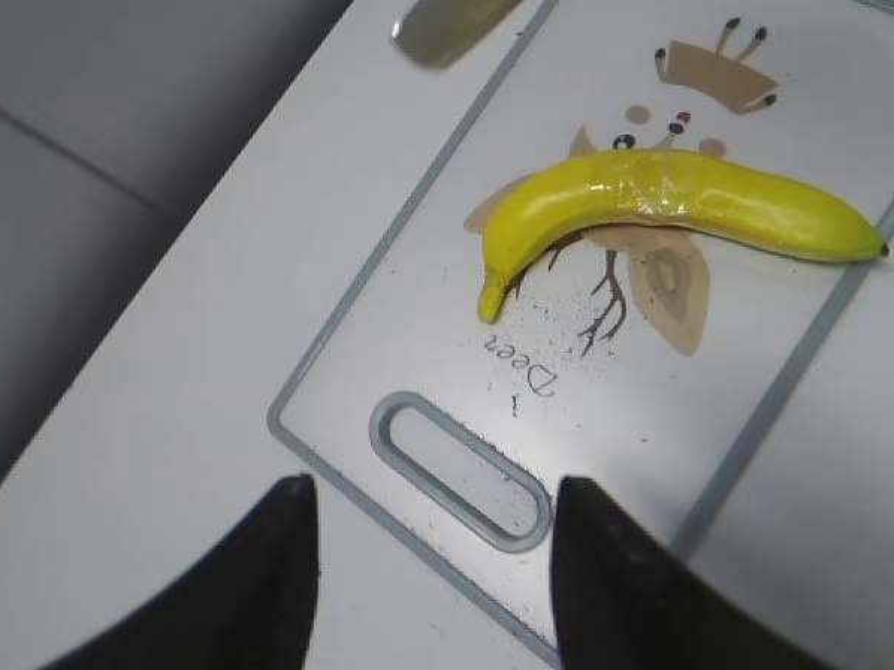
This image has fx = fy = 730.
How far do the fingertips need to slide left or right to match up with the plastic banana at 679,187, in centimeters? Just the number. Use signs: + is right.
11.8

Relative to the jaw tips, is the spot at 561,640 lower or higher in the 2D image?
lower

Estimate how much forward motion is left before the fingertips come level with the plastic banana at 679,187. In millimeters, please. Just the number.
248

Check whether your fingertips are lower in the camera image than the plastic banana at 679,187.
yes

